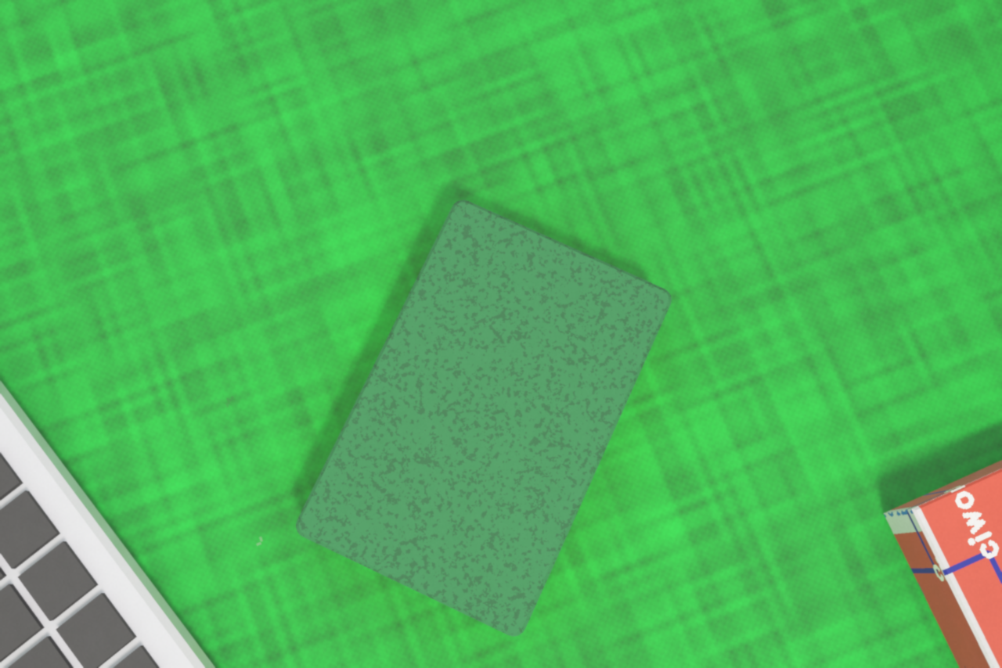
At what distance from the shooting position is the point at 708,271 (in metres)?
0.374

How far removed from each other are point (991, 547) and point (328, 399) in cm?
19.9

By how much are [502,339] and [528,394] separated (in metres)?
0.018

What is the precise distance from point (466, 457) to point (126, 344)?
0.118 meters

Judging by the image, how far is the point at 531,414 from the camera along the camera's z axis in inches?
13.29

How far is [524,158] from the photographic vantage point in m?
0.382

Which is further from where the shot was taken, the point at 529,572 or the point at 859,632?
the point at 859,632

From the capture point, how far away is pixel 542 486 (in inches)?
13.13

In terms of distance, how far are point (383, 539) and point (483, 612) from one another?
0.035m

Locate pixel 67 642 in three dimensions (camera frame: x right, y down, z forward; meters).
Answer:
(-0.123, 0.088, 0.334)

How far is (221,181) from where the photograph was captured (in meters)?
0.380

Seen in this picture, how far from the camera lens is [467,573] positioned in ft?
1.078

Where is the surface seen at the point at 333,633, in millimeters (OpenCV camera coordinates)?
(-50, 90, 352)

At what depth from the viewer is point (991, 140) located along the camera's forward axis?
0.384m

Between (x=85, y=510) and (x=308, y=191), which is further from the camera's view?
(x=308, y=191)

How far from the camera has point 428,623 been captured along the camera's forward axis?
35.2 centimetres

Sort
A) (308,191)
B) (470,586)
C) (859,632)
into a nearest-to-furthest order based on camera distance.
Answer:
1. (470,586)
2. (859,632)
3. (308,191)
